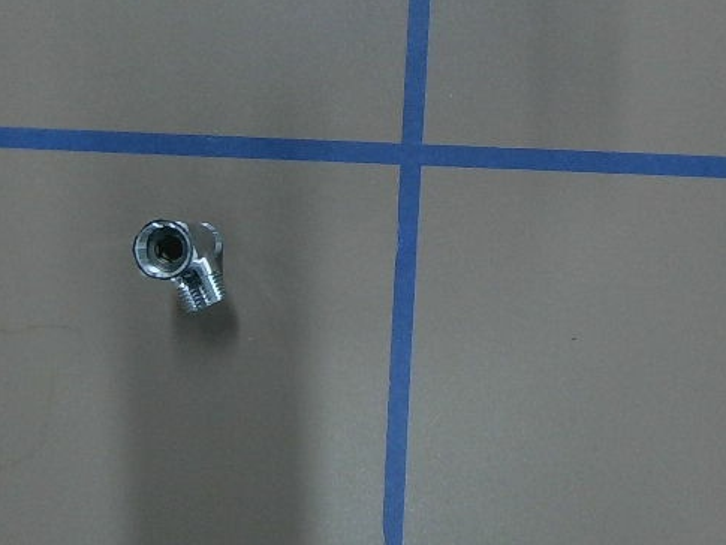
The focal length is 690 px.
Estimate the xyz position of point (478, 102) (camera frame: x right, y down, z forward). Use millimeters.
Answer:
(54, -80, 322)

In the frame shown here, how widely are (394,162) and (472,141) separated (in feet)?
0.125

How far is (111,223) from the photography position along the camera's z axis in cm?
33.4

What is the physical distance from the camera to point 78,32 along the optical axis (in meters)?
0.327

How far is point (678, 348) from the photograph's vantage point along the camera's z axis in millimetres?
327

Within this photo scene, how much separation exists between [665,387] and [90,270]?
0.924ft

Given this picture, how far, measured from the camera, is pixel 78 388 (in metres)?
0.341

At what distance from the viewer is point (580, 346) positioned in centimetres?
32.9

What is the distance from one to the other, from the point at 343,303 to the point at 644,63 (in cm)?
18.1

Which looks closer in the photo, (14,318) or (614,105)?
(614,105)

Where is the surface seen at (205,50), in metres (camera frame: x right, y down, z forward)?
(-0.074, -0.105, 0.326)

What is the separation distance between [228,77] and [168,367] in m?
0.142

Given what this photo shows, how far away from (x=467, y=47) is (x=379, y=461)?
202 mm

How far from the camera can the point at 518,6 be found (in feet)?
1.042

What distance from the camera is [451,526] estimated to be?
33.8 cm

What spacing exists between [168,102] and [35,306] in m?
0.118

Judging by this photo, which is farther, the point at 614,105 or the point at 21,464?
the point at 21,464

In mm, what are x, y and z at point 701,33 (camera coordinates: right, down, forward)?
(158, -111, 315)

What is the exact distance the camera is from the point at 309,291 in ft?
1.090

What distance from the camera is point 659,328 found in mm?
326
